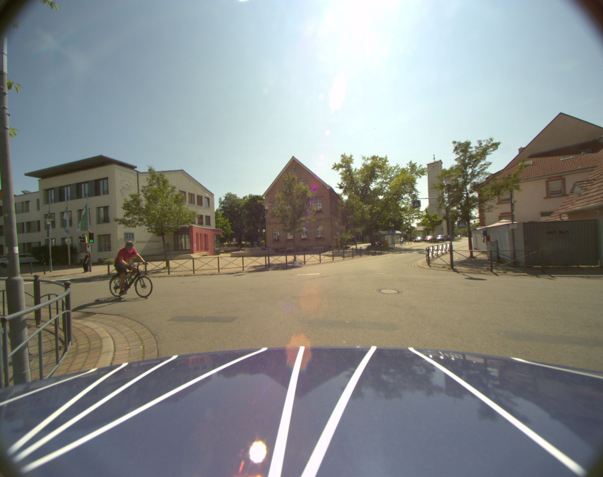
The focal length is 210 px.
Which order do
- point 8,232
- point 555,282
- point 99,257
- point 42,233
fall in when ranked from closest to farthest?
point 555,282 < point 99,257 < point 42,233 < point 8,232

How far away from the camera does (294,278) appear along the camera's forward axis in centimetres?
1011

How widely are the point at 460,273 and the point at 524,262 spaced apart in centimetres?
263

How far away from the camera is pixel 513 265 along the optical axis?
9.62 metres

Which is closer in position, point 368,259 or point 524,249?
point 524,249

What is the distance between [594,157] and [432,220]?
33706 millimetres

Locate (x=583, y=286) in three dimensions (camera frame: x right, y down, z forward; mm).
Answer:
(8915, 1439, 6730)

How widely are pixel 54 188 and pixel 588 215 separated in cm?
5054

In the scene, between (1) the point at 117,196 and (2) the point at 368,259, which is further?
(1) the point at 117,196

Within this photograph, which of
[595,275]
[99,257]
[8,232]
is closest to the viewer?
[595,275]

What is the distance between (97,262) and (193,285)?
80.0 ft

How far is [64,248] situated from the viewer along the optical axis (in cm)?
2441

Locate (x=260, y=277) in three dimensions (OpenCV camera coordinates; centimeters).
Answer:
(-221, 195, 1116)

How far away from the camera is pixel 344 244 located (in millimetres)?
37586

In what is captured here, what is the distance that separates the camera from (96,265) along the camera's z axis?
22603 millimetres

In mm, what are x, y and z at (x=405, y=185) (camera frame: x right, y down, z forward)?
(17363, -9323, 35713)

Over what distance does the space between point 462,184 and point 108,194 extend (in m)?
34.2

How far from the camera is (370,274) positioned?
10.2 meters

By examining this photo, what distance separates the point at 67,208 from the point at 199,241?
13460 millimetres

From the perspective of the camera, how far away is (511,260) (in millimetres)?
9644

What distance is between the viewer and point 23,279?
602 inches

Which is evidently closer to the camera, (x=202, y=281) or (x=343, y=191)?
(x=202, y=281)

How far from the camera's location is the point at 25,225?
3411 centimetres
